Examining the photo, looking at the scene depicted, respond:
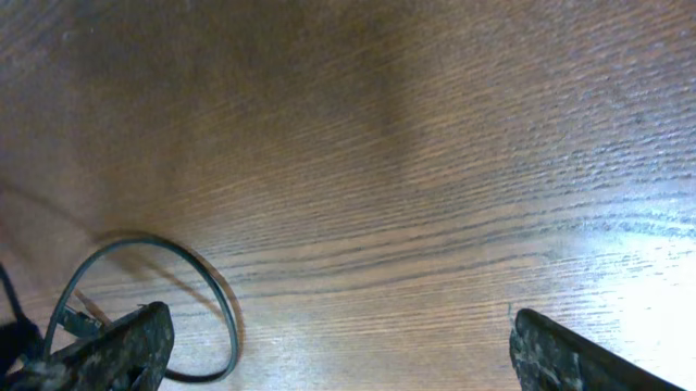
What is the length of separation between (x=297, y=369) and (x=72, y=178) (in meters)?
0.184

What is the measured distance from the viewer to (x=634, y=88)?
11.9 cm

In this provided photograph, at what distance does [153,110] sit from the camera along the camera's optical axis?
183mm

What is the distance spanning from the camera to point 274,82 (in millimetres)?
157

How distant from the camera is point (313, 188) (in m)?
0.169

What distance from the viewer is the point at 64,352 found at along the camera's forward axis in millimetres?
66

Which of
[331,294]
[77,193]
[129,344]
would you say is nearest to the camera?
[129,344]

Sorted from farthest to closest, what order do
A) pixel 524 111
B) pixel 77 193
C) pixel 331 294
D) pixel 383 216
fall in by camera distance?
pixel 77 193 → pixel 331 294 → pixel 383 216 → pixel 524 111

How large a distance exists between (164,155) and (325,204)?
95mm

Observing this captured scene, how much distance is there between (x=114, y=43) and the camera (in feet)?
0.583

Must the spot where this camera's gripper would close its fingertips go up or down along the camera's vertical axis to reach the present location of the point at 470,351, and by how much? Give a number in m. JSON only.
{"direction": "down", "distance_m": 0.042}

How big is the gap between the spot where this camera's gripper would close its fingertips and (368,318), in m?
0.095

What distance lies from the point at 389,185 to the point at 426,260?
0.039 m

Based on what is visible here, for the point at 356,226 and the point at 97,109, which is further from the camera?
the point at 97,109

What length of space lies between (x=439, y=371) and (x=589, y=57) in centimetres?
15.6

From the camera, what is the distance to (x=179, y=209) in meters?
0.199

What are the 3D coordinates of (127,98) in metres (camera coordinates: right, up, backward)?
(-0.115, 0.051, -0.186)

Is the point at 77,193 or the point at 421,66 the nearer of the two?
the point at 421,66

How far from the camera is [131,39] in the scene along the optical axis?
174mm

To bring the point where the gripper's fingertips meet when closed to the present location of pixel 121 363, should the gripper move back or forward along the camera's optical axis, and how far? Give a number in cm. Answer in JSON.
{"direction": "back", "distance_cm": 2.1}

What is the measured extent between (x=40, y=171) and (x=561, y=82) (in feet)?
0.966

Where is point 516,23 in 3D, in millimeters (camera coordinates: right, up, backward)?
(60, 60, -123)

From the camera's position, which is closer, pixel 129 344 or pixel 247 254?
pixel 129 344

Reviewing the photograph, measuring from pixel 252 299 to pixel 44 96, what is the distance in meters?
0.171

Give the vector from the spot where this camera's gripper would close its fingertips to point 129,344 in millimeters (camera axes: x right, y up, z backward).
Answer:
(-47, 2, 18)

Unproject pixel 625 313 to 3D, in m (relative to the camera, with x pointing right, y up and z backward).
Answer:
(0.115, -0.049, -0.143)

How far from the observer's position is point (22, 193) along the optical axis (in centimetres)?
24.1
